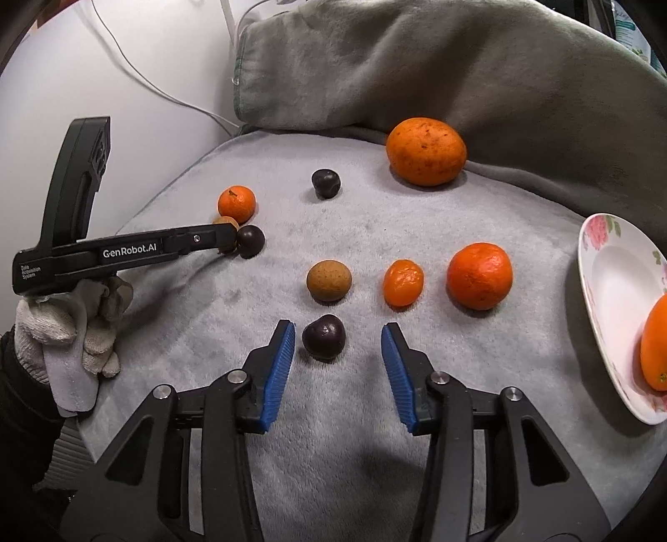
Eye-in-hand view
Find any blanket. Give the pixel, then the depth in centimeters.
(375, 225), 19.4 cm
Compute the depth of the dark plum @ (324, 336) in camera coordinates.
12.7 cm
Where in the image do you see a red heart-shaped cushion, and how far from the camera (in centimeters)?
No red heart-shaped cushion in view
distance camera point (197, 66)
26.9 cm
